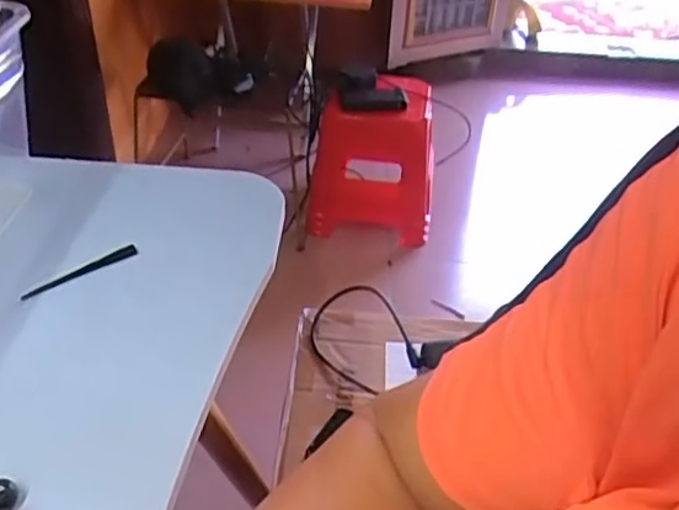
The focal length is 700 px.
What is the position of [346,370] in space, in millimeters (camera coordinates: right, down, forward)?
(8, 132, 803)

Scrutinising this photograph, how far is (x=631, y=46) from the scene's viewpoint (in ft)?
8.53

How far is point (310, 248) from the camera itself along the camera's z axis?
1.77 meters

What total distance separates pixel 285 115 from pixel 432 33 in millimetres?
1091

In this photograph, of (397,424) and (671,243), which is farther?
(397,424)

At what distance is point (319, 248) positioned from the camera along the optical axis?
177.2cm

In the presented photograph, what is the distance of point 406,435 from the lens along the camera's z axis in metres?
0.33

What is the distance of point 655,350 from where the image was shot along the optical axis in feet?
0.67

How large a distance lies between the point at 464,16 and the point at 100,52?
141.7cm

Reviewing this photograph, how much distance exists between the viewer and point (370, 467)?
0.31m

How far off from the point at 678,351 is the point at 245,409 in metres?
1.63

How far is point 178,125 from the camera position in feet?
7.31

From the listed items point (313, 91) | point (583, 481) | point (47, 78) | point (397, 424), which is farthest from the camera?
point (313, 91)

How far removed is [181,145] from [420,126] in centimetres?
96.3

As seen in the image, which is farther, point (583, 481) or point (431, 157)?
point (431, 157)

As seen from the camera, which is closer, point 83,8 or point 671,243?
point 671,243

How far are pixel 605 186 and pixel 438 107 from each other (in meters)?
1.25

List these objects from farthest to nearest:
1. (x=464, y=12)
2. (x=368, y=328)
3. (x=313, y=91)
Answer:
(x=464, y=12)
(x=313, y=91)
(x=368, y=328)

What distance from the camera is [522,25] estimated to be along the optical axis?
273.5cm

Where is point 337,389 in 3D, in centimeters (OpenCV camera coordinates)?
(-0.2, 15.0, 77.6)

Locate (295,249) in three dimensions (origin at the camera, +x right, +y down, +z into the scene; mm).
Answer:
(-110, -14, 1772)

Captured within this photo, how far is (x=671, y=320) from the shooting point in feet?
0.66
